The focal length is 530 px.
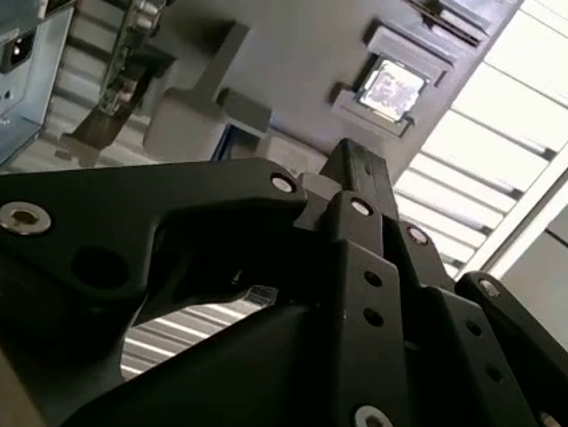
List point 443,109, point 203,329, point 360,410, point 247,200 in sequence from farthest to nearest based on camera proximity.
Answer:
point 203,329
point 443,109
point 247,200
point 360,410

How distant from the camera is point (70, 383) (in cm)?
6.9

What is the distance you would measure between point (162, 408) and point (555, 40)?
353 mm

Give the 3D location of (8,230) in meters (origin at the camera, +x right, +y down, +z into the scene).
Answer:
(-0.035, 0.002, 0.070)

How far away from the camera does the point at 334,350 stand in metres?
0.07

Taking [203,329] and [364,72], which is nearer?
[364,72]

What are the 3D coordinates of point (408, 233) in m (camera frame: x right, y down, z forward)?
(0.029, 0.005, 0.123)

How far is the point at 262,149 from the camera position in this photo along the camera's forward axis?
1.123 feet

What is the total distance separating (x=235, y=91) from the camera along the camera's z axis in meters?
0.36

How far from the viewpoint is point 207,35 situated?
0.34 metres

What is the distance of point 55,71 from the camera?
0.36 meters

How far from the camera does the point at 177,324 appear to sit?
0.50m

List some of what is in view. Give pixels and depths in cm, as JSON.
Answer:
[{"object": "small square processor chip", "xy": [385, 86], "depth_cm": 33.5}]

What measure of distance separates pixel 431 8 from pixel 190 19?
151mm

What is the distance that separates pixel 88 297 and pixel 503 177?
0.38 m

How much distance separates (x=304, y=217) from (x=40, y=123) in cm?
32.3

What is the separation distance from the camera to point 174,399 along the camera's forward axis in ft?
0.21

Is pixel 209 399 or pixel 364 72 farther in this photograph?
pixel 364 72
